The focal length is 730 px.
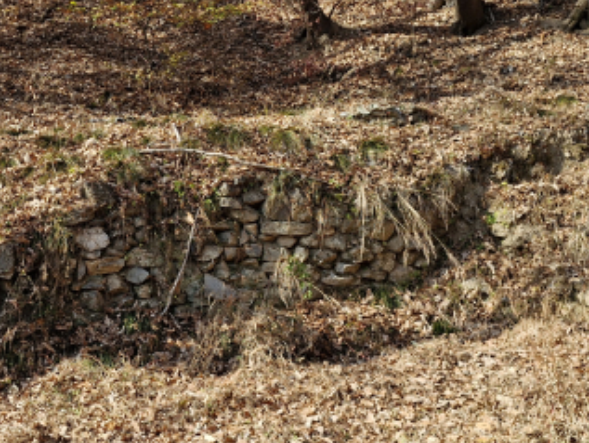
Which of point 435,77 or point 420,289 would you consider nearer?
point 420,289

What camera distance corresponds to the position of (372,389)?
6653mm

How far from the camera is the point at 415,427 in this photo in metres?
5.95

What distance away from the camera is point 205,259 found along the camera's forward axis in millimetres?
8018

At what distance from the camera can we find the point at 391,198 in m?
8.36

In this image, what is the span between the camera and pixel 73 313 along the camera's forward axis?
24.2ft

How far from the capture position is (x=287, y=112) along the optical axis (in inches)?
400

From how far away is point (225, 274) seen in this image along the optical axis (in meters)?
8.06

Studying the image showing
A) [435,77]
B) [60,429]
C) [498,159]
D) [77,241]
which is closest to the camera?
[60,429]

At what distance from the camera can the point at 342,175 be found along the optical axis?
8483mm

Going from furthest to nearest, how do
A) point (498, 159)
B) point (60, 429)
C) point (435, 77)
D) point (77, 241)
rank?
point (435, 77) > point (498, 159) > point (77, 241) > point (60, 429)

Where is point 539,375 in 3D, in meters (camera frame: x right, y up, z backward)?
(2.00, -1.28, -6.51)

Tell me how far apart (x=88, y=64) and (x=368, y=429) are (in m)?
8.24

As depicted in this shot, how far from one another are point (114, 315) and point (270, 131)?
9.77 ft

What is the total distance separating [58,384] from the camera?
656cm

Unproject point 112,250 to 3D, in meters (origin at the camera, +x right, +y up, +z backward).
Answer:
(-1.98, -0.31, -7.69)

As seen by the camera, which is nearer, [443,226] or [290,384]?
[290,384]

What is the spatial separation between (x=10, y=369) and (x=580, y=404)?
4.92 m

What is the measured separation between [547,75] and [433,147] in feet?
8.04

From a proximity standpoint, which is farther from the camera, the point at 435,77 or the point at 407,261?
the point at 435,77

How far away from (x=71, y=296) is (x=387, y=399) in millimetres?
3343

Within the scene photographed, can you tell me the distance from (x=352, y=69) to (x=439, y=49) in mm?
1368

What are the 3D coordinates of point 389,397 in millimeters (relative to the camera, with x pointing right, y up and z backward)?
(783, -1514, -6520)
